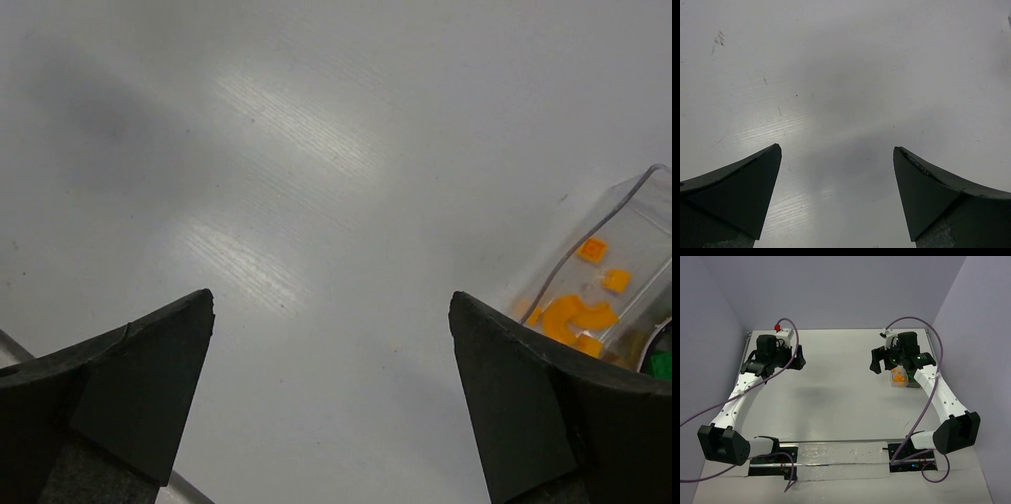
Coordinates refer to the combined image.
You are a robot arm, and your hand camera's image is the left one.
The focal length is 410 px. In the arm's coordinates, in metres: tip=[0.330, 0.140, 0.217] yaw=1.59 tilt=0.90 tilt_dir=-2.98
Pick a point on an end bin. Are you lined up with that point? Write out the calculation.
End bin: at (619, 275)
Spot straight below the gripper: (384, 273)
Error right in the picture ≈ 0.182 m
Error up in the picture ≈ 0.000 m
Picture right, in the arm's axes = (cos(yaw), sin(yaw)) = (cos(1.59), sin(1.59)) = (-0.019, 1.000)
Picture up, in the arm's axes = (-sin(yaw), cos(yaw)) = (-1.000, -0.019)
Move = error right · picture right + error up · picture up = 0.182 · (-0.019, 1.000) + 0.000 · (-1.000, -0.019) = (-0.003, 0.182) m
Goal = tip + move = (0.330, 0.140) + (-0.003, 0.182) = (0.327, 0.322) m
Length of the move = √((-0.003)² + 0.182²) = 0.182 m
Lined up (within 0.02 m)? 0.182 ≥ 0.02, so no
